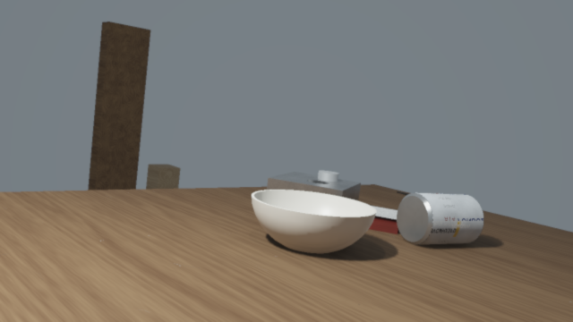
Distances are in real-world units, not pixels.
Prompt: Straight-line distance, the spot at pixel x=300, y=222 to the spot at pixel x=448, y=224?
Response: About 25.3cm.

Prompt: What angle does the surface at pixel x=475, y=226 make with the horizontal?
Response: About 86°.

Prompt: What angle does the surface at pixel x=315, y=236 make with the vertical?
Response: About 33°.

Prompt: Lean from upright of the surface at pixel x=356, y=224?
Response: About 16°.

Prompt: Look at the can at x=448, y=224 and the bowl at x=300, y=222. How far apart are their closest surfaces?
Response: About 8.6cm.

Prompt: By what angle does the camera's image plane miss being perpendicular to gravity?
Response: About 84°.

